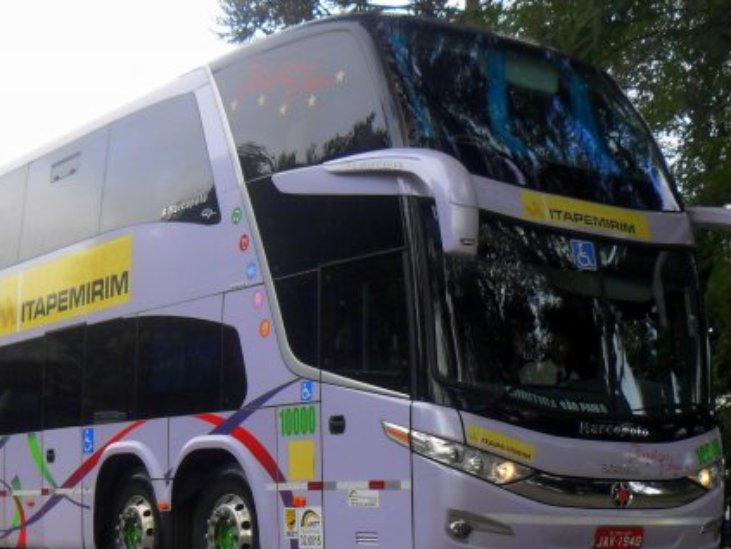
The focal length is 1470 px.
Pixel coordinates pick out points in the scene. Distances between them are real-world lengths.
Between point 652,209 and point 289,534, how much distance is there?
12.3ft

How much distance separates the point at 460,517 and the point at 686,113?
8485 millimetres

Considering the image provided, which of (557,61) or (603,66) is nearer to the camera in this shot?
(557,61)

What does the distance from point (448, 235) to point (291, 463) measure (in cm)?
267

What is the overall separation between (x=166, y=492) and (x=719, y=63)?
24.0ft

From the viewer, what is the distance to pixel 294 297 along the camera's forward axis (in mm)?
11222

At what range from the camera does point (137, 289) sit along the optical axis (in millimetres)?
13297

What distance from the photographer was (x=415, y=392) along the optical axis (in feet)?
32.9

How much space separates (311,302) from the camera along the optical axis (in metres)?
11.0

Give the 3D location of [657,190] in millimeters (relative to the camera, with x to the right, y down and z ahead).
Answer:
(2294, -657, 11728)

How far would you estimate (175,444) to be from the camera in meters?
12.5

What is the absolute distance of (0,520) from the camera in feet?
50.1

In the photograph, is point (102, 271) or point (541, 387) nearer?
point (541, 387)

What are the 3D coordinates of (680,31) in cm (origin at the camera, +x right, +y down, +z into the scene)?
(324, -250, 1546)

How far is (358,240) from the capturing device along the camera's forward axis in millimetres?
10704

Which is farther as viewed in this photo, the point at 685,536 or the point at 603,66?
the point at 603,66

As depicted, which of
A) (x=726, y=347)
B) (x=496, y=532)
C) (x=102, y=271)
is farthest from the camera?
(x=726, y=347)

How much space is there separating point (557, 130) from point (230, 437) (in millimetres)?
3539

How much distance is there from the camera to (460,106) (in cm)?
1092

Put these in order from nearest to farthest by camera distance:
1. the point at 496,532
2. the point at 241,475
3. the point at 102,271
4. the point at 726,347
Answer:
the point at 496,532, the point at 241,475, the point at 102,271, the point at 726,347

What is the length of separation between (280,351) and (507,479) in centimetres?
229

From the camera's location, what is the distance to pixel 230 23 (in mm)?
30264

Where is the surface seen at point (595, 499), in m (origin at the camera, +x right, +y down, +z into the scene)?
(1.60, 1.57, 10.26)
